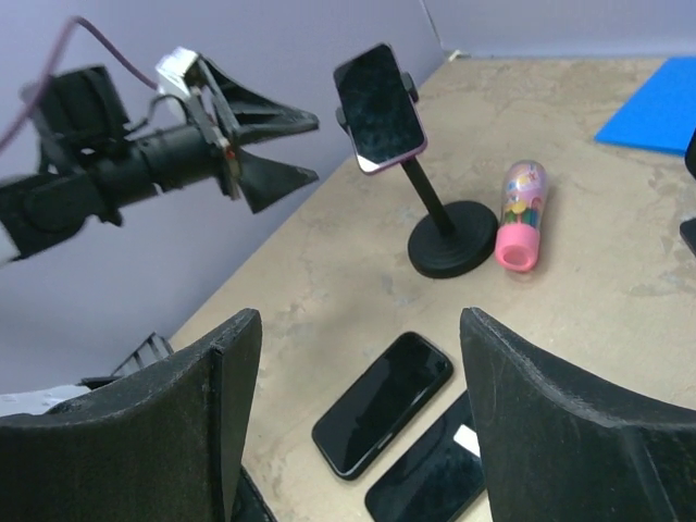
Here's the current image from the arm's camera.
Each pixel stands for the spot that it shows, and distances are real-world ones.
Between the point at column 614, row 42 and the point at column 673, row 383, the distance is fifty-one centimetres.
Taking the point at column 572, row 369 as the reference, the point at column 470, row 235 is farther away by forty-four centimetres.
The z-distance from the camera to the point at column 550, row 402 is eight centimetres.
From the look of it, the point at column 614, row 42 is sixty-four centimetres from the camera.
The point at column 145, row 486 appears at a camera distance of seven centimetres.
